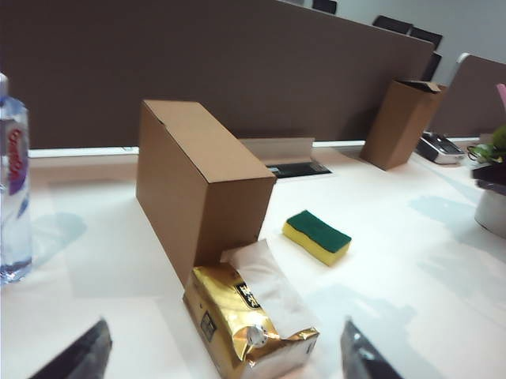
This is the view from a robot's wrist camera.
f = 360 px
Operator: Between the bottle near (14, 181) and the tissue pack near (246, 324), which has the larger pixel column number, counting from the image's left edge: the bottle near (14, 181) or the tissue pack near (246, 324)?
Robot: the tissue pack
Operator: When the bottle near (14, 181) and the tissue pack near (246, 324) are slid together sideways, which edge of the tissue pack near (246, 324) makes contact, right or left?
Robot: left
